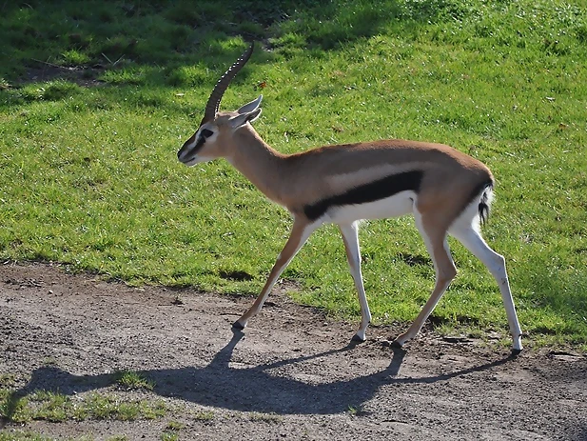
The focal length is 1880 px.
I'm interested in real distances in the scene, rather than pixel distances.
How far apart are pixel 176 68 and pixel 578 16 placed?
21.9ft

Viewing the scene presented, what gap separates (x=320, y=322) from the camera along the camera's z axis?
15.0 meters

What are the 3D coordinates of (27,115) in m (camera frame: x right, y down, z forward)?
(-3.11, -1.22, 22.02)

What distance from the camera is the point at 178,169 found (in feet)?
66.4

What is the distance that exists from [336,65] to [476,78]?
1.94 meters

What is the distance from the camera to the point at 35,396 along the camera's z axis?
467 inches

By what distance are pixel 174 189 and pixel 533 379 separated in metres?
7.01

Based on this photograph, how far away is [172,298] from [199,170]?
4.83m

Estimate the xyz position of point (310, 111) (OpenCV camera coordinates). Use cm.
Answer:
(21, -133, 2306)

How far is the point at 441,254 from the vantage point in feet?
45.8

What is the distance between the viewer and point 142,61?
1000 inches

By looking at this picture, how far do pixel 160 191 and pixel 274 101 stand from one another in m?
4.50

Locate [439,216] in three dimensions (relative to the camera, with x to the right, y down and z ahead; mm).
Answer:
(1055, -28, 13659)

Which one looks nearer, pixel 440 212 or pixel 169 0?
pixel 440 212

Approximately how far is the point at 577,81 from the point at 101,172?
8.03m

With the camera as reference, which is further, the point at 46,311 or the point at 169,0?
the point at 169,0

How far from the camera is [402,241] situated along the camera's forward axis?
700 inches

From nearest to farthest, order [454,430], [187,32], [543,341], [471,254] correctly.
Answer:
[454,430] < [543,341] < [471,254] < [187,32]

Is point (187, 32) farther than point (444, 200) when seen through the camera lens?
Yes

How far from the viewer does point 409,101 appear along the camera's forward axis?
78.1 feet

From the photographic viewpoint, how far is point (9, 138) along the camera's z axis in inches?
825

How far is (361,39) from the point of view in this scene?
26.8m

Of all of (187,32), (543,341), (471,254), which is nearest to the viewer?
(543,341)
